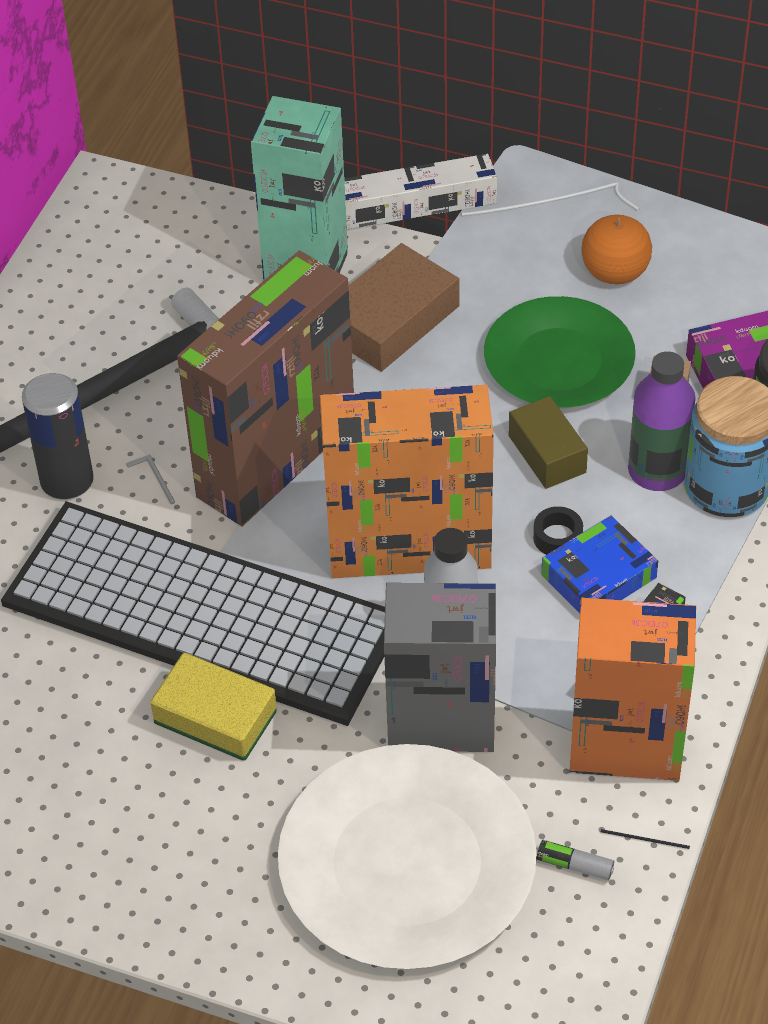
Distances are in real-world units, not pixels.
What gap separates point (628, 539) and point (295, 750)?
379 millimetres

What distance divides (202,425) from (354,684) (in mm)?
284

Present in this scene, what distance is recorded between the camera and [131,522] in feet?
7.610

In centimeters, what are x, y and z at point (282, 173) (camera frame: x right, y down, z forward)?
(-10.1, -33.8, 237.9)

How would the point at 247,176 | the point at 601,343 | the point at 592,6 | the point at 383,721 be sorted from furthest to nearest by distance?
the point at 247,176
the point at 592,6
the point at 601,343
the point at 383,721

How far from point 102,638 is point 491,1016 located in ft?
1.717

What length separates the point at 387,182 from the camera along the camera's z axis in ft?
8.366

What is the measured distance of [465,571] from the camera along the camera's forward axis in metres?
2.133

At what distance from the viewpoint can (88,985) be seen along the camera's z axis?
2.703m

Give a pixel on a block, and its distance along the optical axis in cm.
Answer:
(548, 442), 231.6 cm

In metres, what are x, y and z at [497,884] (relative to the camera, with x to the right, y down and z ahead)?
(0.098, 0.320, 2.045)

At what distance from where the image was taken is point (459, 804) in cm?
210.1

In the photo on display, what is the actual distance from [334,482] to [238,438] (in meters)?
0.117

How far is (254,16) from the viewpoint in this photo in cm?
282.4

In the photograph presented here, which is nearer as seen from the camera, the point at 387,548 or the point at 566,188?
the point at 387,548

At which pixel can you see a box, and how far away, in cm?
[632,688], 201.2 cm

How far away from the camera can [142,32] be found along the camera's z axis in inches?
147.57

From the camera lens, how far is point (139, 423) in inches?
94.48

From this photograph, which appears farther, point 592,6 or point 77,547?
point 592,6
